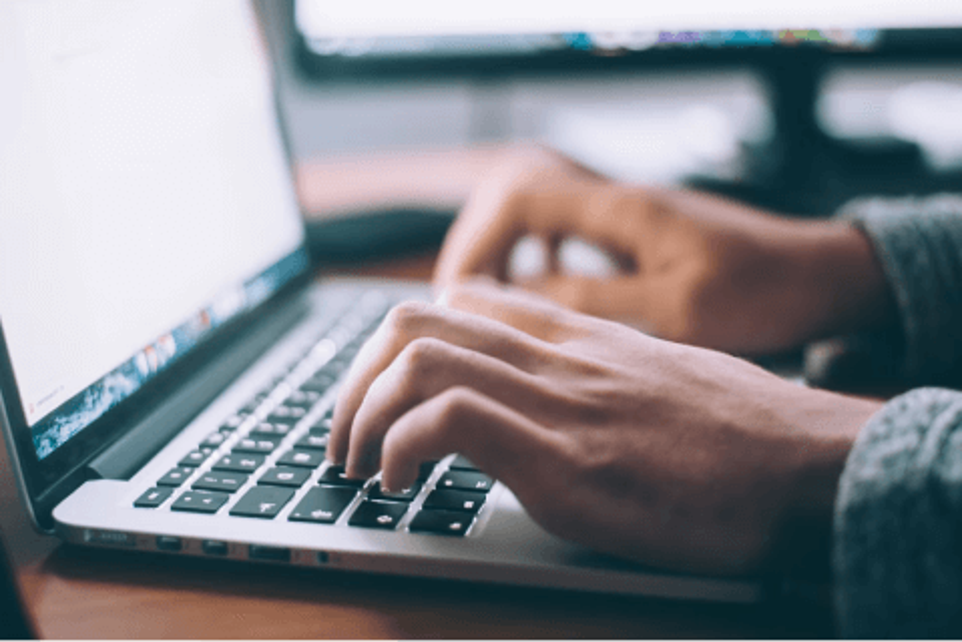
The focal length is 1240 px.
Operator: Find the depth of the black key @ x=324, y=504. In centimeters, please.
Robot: 39.4 centimeters
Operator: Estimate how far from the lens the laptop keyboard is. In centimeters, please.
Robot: 42.3 centimeters
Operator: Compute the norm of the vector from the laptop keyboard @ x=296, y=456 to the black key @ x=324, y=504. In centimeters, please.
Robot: 3.5 centimeters
